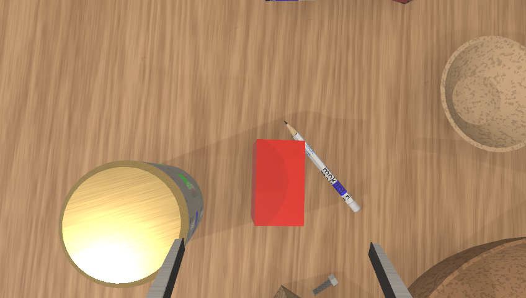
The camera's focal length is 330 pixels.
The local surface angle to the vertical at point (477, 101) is 90 degrees.
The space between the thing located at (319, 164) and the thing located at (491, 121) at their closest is 4.3 inches.
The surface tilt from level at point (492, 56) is 44 degrees.
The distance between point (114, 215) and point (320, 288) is 7.8 inches.
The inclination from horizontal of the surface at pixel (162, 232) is 0 degrees.
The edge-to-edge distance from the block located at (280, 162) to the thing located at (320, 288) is 2.5 inches.
